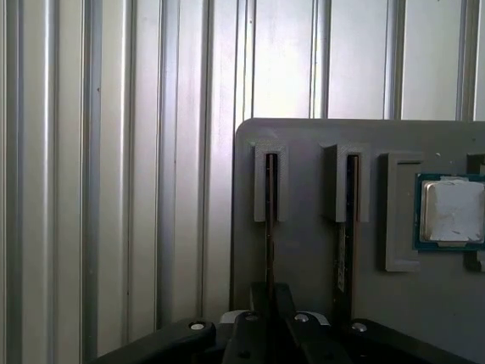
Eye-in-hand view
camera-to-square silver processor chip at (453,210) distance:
157 millimeters
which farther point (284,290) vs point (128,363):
Point (284,290)
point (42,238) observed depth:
174 millimeters
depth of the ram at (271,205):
155 millimeters
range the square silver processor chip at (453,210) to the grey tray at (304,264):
75 millimeters
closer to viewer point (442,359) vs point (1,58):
Point (442,359)
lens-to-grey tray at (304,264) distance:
169 millimeters
